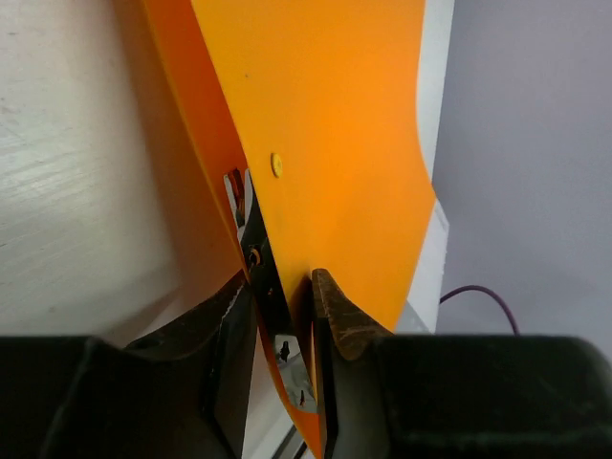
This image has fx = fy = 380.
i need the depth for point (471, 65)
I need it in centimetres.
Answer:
about 49.4 cm
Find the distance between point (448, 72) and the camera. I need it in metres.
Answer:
about 0.510 m
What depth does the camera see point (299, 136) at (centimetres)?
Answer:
about 17.8 cm
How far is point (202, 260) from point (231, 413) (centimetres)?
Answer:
about 7.6 cm
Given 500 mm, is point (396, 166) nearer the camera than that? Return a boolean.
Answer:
true
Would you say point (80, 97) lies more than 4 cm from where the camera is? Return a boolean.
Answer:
true
